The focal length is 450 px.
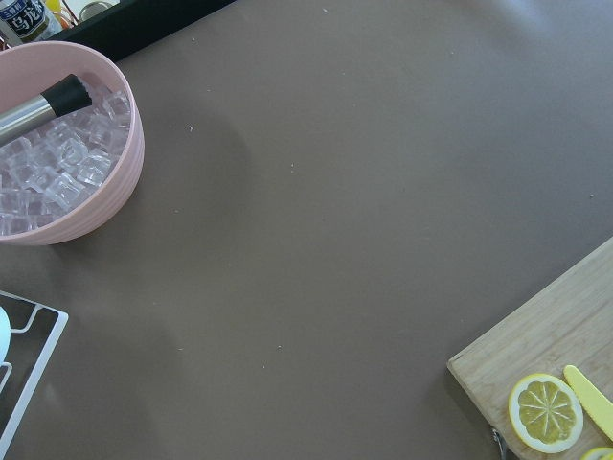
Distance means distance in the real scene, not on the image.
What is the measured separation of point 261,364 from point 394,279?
5.67 inches

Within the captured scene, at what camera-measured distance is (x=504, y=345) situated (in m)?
0.374

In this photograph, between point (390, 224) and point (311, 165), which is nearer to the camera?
point (390, 224)

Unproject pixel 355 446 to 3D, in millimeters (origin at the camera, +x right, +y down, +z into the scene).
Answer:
(40, 177, 369)

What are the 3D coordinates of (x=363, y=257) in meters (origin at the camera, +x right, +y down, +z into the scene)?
(0.054, 0.023, 0.425)

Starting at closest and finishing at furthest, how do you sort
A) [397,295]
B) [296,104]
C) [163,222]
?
[397,295], [163,222], [296,104]

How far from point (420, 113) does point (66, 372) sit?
430 mm

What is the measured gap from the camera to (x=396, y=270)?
418mm

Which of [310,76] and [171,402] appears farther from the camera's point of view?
[310,76]

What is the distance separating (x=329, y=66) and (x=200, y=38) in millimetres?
159

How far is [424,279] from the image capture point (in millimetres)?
414

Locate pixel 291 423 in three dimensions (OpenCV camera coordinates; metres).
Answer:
(-0.013, 0.162, 0.378)

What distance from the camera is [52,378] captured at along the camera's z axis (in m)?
0.404

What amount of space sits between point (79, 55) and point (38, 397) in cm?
31.9

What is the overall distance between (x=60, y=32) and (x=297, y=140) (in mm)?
293

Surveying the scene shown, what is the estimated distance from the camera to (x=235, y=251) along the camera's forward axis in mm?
435

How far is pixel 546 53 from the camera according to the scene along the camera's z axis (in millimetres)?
492

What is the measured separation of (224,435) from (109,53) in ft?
1.436

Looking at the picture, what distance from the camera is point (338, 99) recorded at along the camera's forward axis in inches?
19.22

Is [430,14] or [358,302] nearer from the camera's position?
[358,302]

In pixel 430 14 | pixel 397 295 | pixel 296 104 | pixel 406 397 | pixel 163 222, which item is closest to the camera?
pixel 406 397

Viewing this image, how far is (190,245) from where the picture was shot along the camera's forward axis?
0.440 metres

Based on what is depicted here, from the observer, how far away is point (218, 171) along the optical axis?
0.467 metres
